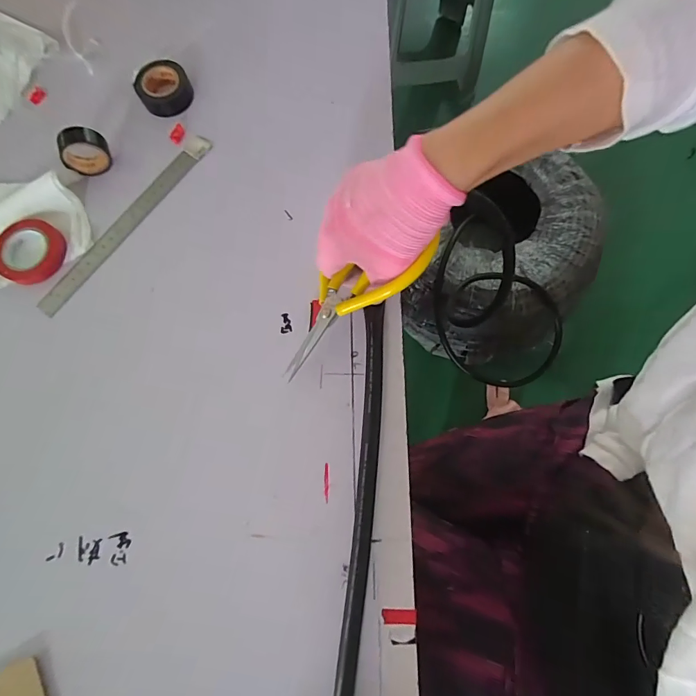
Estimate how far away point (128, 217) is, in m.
0.367
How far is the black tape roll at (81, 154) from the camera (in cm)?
36.8
